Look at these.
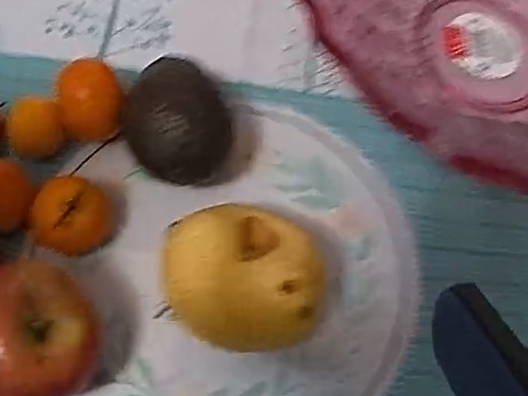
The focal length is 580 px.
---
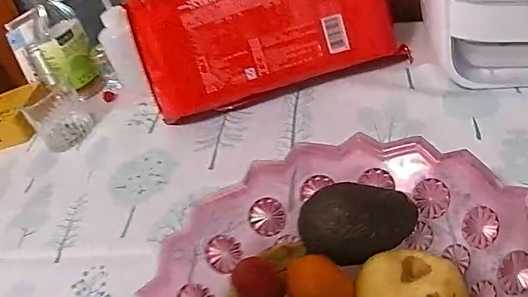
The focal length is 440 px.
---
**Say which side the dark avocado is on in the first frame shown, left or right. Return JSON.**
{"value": "left"}

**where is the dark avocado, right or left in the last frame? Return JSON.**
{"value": "right"}

